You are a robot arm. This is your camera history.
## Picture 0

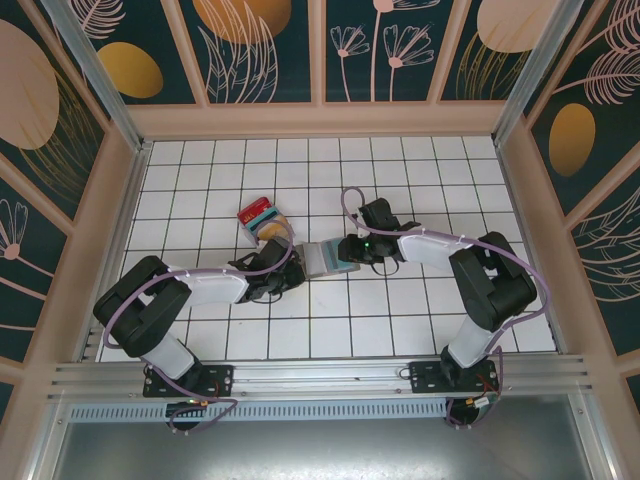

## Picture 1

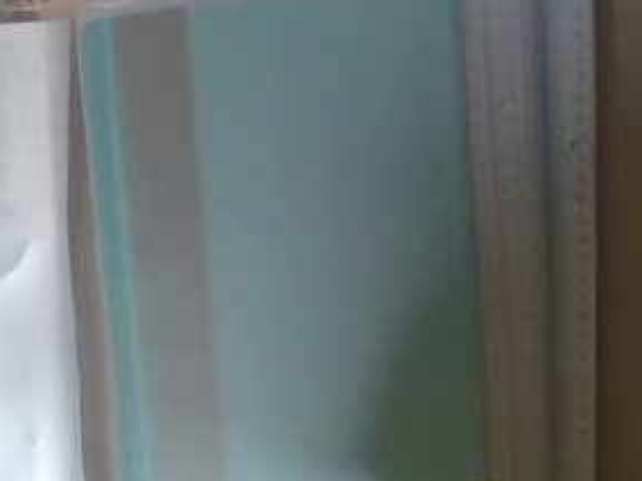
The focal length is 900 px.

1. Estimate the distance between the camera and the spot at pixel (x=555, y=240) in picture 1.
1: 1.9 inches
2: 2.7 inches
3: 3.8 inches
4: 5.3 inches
3: 3.8 inches
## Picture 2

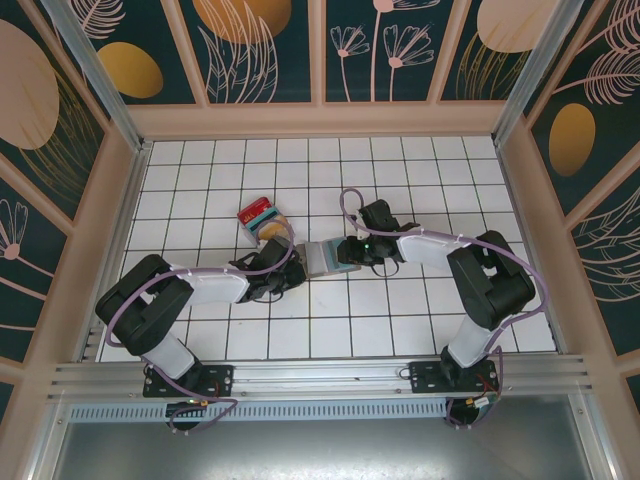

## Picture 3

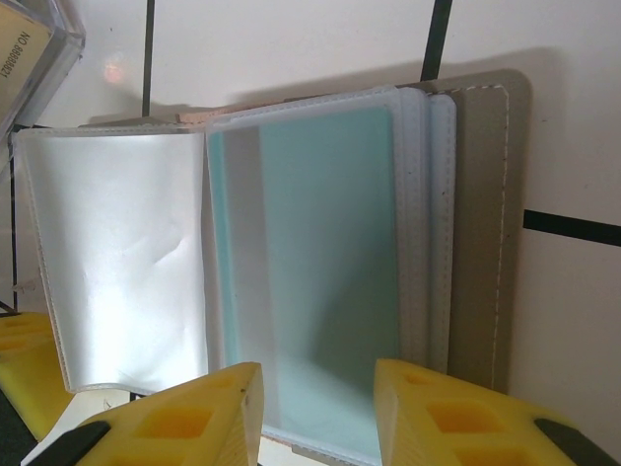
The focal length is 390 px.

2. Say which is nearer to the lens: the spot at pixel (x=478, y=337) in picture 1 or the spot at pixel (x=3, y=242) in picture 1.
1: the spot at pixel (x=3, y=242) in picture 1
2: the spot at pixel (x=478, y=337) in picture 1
2: the spot at pixel (x=478, y=337) in picture 1
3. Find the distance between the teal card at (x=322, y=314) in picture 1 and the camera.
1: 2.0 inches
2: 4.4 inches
2: 4.4 inches
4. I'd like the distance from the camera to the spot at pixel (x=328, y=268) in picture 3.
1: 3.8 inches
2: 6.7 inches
1: 3.8 inches
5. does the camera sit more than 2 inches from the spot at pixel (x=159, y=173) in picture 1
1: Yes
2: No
1: Yes
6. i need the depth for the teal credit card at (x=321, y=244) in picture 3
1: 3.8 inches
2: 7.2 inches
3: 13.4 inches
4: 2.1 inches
1: 3.8 inches
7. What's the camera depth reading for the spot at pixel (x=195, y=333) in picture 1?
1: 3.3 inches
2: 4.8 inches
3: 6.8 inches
2: 4.8 inches
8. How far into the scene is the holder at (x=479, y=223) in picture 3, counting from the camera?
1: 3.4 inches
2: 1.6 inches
1: 3.4 inches
